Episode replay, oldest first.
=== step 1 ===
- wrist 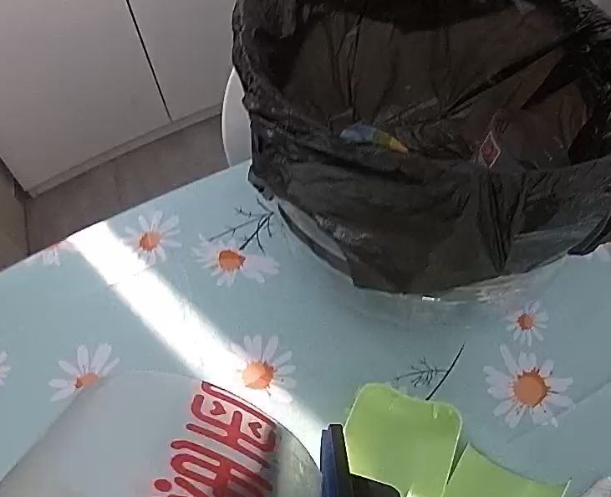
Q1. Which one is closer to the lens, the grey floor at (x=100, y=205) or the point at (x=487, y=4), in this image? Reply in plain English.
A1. Of the grey floor at (x=100, y=205) and the point at (x=487, y=4), the lower depth value goes to the point at (x=487, y=4).

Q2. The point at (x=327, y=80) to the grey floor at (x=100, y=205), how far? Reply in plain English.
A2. Taking depth into account, the point at (x=327, y=80) and the grey floor at (x=100, y=205) are 118.2 cm apart.

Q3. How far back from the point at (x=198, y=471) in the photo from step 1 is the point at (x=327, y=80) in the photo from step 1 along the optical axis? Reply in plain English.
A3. The difference in camera distance, the point at (x=327, y=80) in the photo from step 1 minus the point at (x=198, y=471) in the photo from step 1, is 32.0 cm.

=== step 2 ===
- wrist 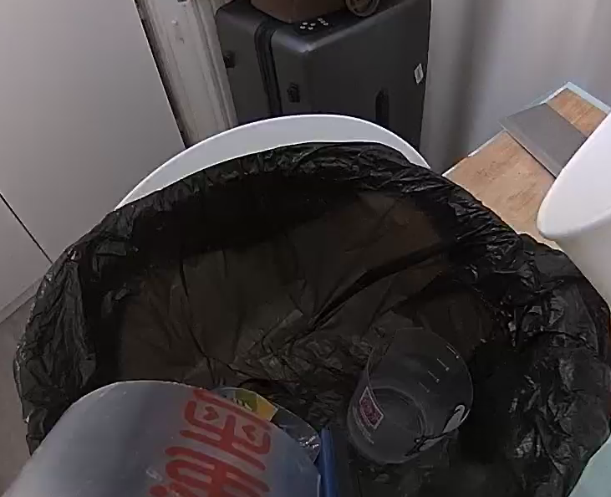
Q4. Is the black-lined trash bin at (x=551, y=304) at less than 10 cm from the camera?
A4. No

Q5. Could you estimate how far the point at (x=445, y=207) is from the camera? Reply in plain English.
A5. The depth of the point at (x=445, y=207) is 25.3 cm.

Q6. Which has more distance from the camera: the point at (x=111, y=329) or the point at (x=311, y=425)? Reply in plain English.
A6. When the point at (x=311, y=425) and the point at (x=111, y=329) are compared by camera distance, the farther is the point at (x=311, y=425).

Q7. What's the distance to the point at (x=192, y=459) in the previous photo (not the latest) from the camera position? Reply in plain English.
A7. From the lens, the point at (x=192, y=459) in the previous photo (not the latest) is about 7.8 cm away.

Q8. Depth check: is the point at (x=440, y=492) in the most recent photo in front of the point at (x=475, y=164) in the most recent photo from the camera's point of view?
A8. Yes

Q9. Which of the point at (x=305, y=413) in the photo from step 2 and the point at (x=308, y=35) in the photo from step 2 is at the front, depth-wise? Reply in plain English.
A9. Looking at the point at (x=305, y=413) in the photo from step 2 and the point at (x=308, y=35) in the photo from step 2, what sits nearer the lens is the point at (x=305, y=413) in the photo from step 2.

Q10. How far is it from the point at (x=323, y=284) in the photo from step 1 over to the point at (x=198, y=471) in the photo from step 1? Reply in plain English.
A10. distance from the point at (x=323, y=284) in the photo from step 1 to the point at (x=198, y=471) in the photo from step 1 is roughly 31.4 cm

